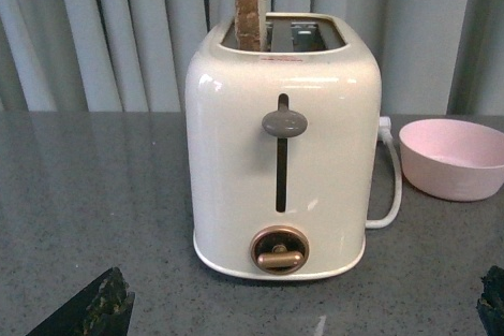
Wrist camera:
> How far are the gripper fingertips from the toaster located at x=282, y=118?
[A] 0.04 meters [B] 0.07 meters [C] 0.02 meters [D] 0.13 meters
D
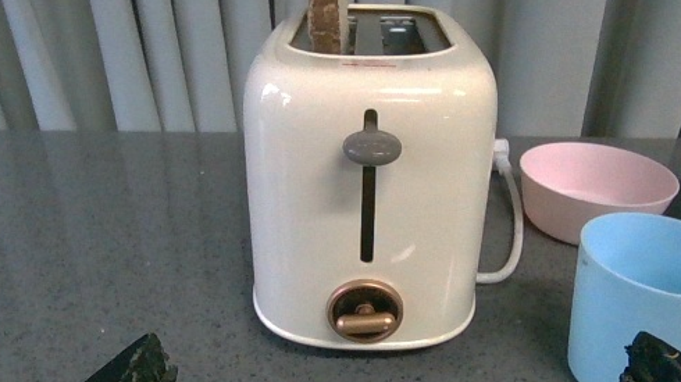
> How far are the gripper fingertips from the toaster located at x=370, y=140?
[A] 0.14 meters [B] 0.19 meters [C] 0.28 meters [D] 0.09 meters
A
